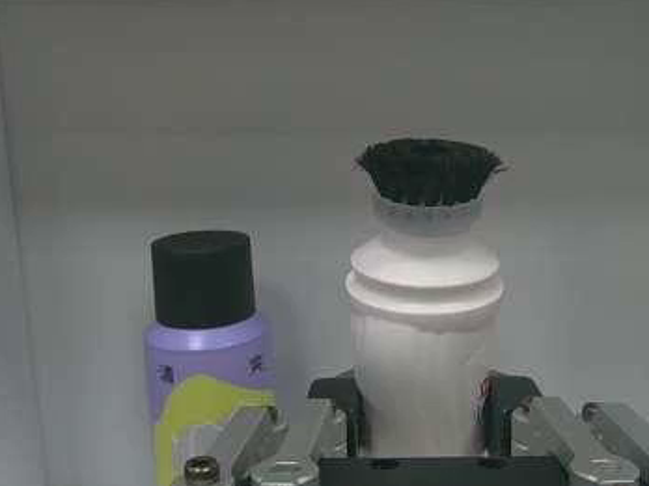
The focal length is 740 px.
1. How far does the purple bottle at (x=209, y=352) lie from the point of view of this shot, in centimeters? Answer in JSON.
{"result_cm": 25.0}
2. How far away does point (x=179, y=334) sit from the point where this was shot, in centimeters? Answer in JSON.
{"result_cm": 24.8}
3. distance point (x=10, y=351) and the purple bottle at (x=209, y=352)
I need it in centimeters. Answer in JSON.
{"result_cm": 9.5}
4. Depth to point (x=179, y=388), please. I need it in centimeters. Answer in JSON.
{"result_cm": 24.6}
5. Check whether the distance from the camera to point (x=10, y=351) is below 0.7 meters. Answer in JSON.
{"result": true}
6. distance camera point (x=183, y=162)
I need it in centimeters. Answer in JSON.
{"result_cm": 29.7}
